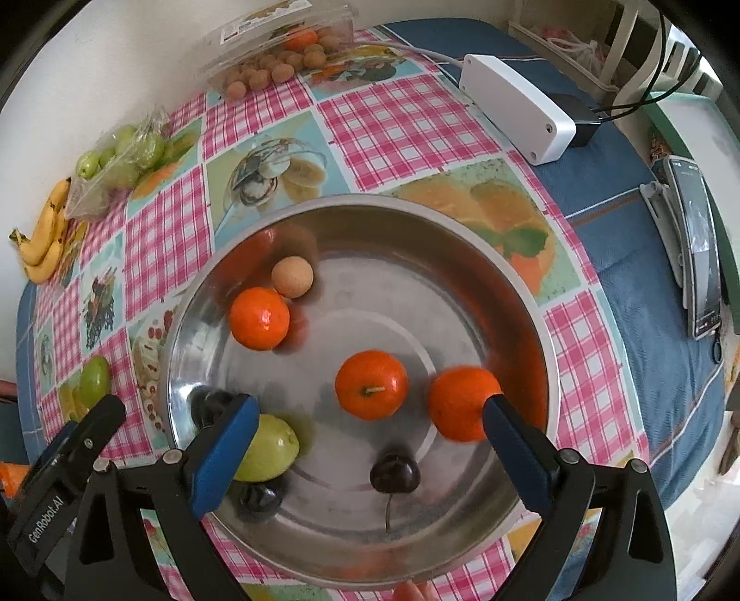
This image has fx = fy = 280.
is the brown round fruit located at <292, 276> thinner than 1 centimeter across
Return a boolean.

false

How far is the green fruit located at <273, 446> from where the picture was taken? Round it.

13 centimeters

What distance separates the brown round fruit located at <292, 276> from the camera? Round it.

16 centimeters

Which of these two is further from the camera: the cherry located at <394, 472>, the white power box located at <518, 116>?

the white power box

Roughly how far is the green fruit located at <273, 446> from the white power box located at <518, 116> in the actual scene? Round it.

28 centimeters

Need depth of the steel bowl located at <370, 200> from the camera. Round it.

15 centimeters

